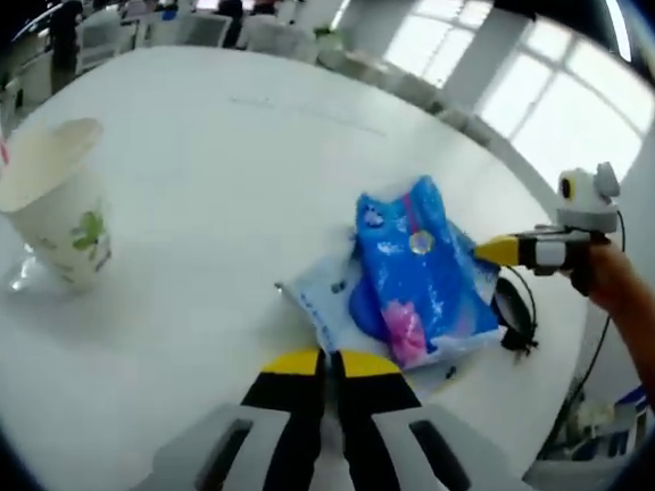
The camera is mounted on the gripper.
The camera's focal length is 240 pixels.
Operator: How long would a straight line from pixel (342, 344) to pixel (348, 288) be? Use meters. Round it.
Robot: 0.04 m
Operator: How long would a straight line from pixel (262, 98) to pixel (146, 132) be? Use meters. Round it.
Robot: 0.22 m
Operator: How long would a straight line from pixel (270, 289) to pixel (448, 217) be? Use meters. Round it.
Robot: 0.27 m
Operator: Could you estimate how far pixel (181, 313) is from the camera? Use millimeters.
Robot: 113 mm
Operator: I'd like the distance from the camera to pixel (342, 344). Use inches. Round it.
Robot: 5 in
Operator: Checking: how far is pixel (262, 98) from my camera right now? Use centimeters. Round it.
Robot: 34 cm
